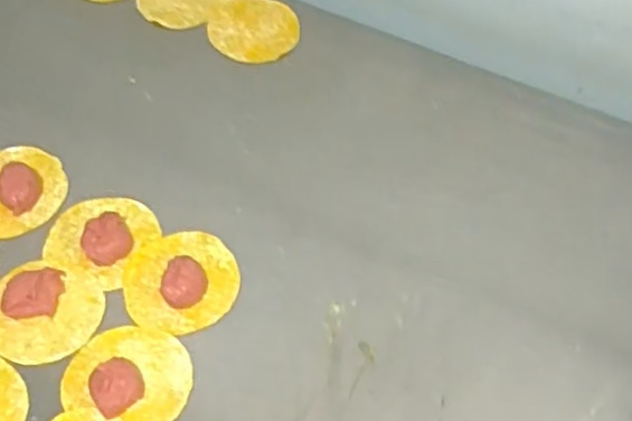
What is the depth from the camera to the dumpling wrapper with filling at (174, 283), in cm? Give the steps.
Opposite edges: (122, 282), (241, 282)
Actual size across the view ~ 8.7 cm
Size in the image = 241 - 122 = 119 px
Focal length ~ 780 px
Depth = focal length * actual size / size in the image = 780 * 8.7 / 119 = 57.0 cm
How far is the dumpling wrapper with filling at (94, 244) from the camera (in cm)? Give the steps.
Opposite edges: (41, 256), (161, 231)
Actual size across the view ~ 9.3 cm
Size in the image = sqrt((161 - 41)**2 + (256 - 231)**2) = 123 px
Depth = focal length * actual size / size in the image = 780 * 9.3 / 123 = 59.0 cm
